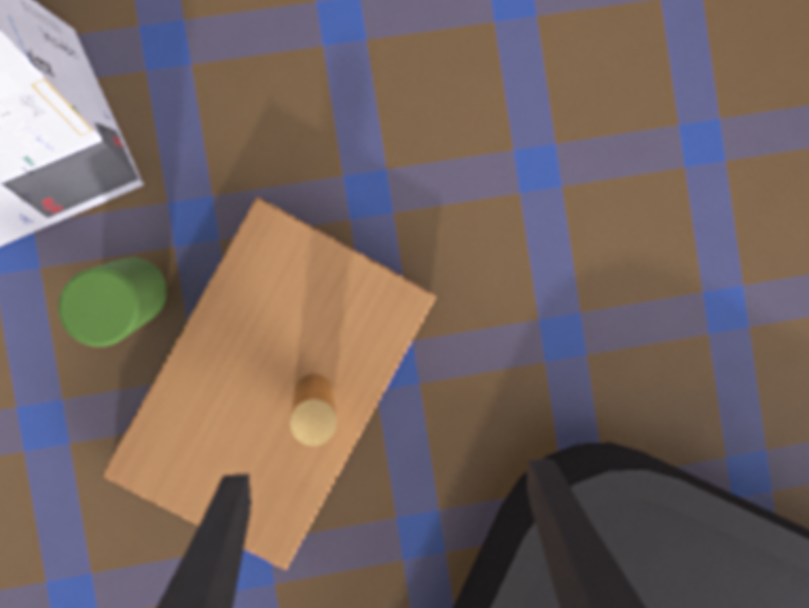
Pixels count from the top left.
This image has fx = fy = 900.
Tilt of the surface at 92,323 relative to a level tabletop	0°
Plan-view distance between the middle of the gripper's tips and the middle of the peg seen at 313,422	2 cm
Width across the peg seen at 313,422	1 cm
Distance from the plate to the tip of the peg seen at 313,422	3 cm
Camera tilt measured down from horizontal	81°
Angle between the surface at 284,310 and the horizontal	0°
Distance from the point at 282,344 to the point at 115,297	5 cm
